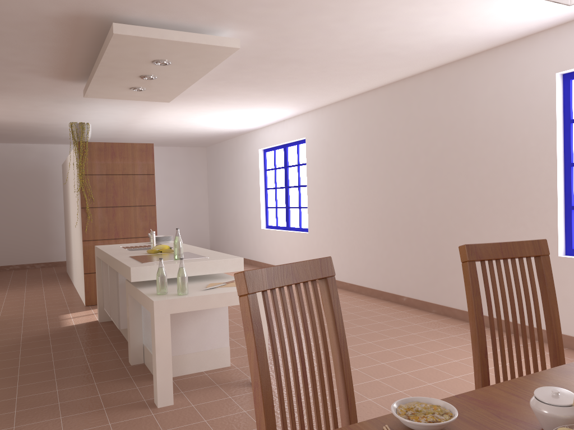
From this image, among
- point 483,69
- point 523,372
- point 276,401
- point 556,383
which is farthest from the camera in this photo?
point 483,69

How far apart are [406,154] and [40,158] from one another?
778 centimetres

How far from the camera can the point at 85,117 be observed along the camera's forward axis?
7188mm

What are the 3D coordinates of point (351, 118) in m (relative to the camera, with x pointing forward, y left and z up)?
(6.34, -0.82, 1.23)

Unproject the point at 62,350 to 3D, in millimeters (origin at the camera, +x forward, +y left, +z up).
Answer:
(4236, 1913, -1154)

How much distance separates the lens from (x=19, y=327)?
5100 mm

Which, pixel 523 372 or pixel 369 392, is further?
pixel 523 372

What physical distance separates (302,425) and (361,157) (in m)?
5.17

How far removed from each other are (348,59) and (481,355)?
11.7 feet

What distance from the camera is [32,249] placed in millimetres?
9976

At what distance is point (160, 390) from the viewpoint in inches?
117

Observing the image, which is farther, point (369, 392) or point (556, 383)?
point (369, 392)

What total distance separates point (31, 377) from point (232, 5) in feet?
9.70

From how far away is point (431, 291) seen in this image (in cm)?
519

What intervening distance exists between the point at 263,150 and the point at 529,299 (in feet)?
24.8

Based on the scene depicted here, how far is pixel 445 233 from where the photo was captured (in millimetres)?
4977

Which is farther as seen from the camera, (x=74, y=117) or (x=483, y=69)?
(x=74, y=117)

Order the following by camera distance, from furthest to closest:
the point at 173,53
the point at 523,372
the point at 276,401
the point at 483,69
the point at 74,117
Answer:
the point at 74,117 → the point at 483,69 → the point at 173,53 → the point at 523,372 → the point at 276,401

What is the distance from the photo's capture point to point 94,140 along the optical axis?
9.77 metres

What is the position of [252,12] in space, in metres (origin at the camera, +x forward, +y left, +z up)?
(3.36, 0.23, 1.37)

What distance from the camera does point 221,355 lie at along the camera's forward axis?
12.0 ft

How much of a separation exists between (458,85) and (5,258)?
8.99 m

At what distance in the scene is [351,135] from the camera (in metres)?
6.35
